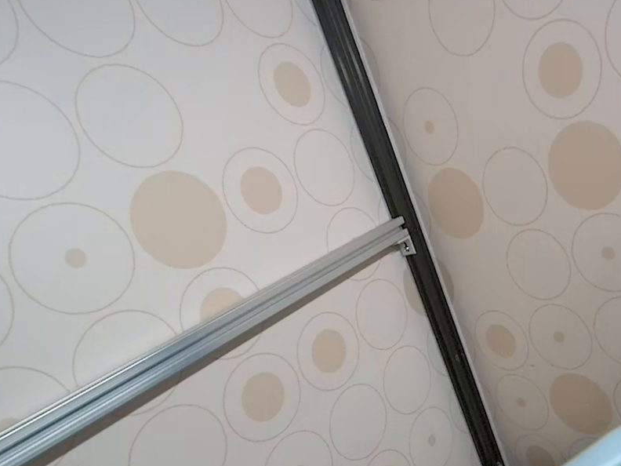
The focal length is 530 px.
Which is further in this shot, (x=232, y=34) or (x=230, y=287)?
(x=232, y=34)

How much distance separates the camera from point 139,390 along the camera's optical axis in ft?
1.998

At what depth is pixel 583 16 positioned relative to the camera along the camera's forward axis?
1.873 ft

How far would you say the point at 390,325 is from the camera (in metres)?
0.838

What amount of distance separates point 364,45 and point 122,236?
43.2 cm

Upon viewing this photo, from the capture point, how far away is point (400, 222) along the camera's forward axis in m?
0.847

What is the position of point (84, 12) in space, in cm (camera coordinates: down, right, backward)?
(-21.1, -22.0, -68.4)

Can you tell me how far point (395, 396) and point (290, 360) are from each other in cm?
19.4

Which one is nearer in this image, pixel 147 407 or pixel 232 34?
pixel 147 407

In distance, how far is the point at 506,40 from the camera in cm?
65.6

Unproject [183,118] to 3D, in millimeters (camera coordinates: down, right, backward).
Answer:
(-121, -136, -719)

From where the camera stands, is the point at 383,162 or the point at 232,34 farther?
the point at 383,162

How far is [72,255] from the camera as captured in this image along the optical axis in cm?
62.9

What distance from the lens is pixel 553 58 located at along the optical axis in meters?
0.612

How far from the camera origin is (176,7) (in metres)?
0.742

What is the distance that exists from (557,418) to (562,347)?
0.132 meters

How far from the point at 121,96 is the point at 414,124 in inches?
14.70

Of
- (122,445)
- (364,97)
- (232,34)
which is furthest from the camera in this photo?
(364,97)

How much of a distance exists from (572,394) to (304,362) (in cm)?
40.9

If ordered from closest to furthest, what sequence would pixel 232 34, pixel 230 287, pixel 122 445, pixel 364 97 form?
pixel 122 445 → pixel 230 287 → pixel 232 34 → pixel 364 97

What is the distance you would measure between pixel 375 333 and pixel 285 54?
0.397 m

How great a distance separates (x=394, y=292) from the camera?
0.853 meters

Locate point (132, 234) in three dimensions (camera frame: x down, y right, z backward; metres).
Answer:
(0.007, -0.180, -0.663)
